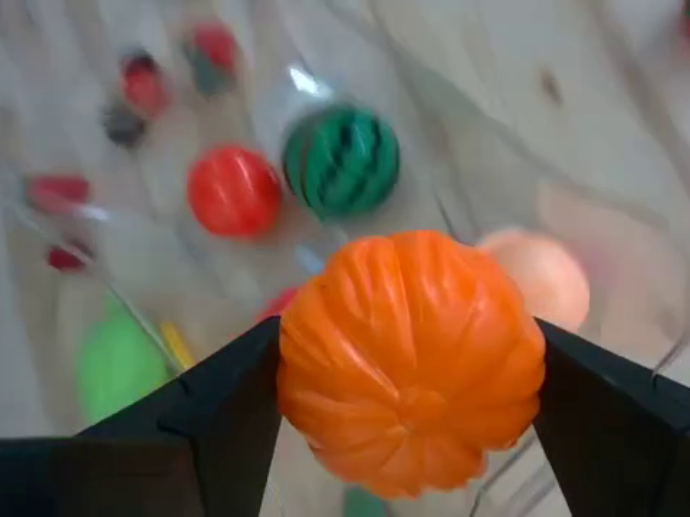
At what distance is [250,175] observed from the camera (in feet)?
0.86

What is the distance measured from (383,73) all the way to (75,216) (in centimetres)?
23.7

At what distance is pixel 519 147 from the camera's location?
0.851ft

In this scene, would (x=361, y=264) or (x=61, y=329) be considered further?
(x=61, y=329)

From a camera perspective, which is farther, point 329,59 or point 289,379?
point 329,59

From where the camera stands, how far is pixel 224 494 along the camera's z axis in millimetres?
68

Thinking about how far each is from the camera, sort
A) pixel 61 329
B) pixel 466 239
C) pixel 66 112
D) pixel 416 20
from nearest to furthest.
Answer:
1. pixel 466 239
2. pixel 416 20
3. pixel 61 329
4. pixel 66 112

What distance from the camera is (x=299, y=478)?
0.888ft

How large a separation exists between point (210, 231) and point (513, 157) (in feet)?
0.57

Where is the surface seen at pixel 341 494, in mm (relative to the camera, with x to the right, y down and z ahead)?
(-2, 133, 262)

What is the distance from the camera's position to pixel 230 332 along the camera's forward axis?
0.968ft

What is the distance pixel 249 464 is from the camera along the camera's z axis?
0.255ft

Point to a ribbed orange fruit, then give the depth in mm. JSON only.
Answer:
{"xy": [411, 358], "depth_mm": 78}

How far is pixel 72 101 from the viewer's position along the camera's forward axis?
0.36 metres

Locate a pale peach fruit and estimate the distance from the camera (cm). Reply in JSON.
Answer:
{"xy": [542, 285], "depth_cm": 20.4}

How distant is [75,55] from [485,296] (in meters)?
0.40

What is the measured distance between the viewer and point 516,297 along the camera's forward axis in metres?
0.09

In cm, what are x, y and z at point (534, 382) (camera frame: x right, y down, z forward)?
(3.4, 2.2, 8.2)

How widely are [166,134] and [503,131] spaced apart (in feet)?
0.74
